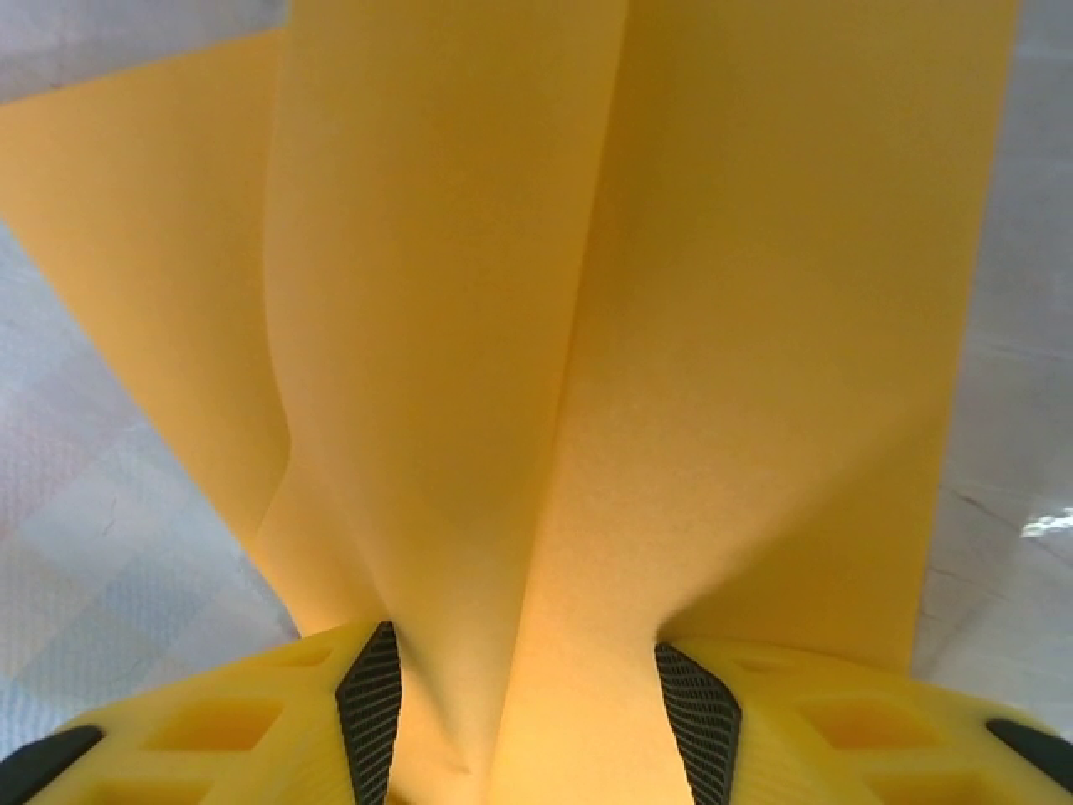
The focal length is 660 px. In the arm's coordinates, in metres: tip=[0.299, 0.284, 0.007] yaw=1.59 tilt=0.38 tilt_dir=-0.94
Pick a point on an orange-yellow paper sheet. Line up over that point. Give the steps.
Orange-yellow paper sheet: at (539, 319)
Going straight down, the gripper lands at: (539, 653)
Error right in the image ≈ 0.000 m
Error up in the image ≈ 0.055 m
Image right, in the arm's axes = (cos(yaw), sin(yaw)) = (cos(1.59), sin(1.59)) = (-0.019, 1.000)
Image up, in the arm's axes = (-sin(yaw), cos(yaw)) = (-1.000, -0.019)
Move = error right × image right + error up × image up = 0.000 × (-0.019, 1.000) + 0.055 × (-1.000, -0.019) = (-0.055, -0.001) m
Target = tip + move = (0.299, 0.284) + (-0.055, -0.001) = (0.244, 0.283) m
Length of the move = √((-0.055)² + (-0.001)²) = 0.055 m
Lined up to begin with (within 0.02 m)? 0.055 ≥ 0.02, so no
